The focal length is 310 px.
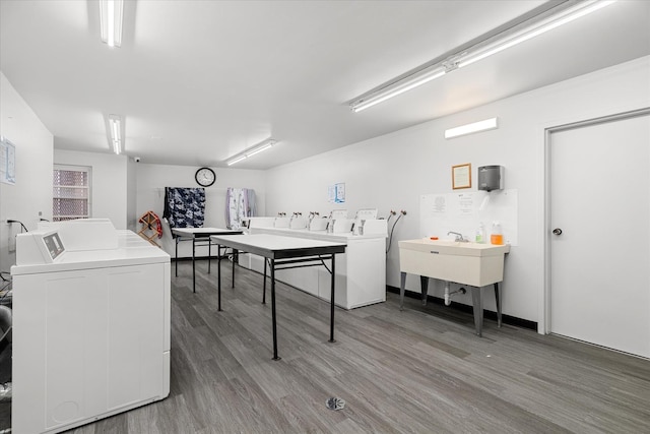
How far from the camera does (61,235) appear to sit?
2.06 m

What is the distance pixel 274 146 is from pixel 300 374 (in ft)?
14.0

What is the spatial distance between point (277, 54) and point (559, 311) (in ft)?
11.7

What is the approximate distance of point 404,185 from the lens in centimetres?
446

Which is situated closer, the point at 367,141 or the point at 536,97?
the point at 536,97

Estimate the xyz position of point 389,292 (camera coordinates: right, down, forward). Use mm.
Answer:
(982, 1145, 4648)

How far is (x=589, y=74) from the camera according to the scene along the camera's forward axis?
274 cm

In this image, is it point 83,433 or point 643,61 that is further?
point 643,61

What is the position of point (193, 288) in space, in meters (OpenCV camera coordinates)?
(-2.02, 1.09, 4.69)

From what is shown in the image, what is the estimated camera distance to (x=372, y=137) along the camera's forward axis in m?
4.96

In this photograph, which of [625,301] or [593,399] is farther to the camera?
[625,301]

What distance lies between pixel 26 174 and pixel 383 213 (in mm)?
4518

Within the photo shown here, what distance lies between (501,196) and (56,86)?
4720 mm

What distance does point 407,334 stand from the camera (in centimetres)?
299

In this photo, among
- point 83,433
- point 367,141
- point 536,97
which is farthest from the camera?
point 367,141

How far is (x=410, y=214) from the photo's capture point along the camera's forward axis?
438cm

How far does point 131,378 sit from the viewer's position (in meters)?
1.81

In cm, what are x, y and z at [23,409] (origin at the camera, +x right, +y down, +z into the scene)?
(-153, 97, 155)

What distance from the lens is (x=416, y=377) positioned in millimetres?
2203

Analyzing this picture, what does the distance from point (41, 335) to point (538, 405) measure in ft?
9.39

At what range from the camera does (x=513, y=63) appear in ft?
8.30

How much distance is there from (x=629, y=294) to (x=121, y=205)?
764cm

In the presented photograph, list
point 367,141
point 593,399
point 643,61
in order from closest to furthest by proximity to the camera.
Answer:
point 593,399 < point 643,61 < point 367,141
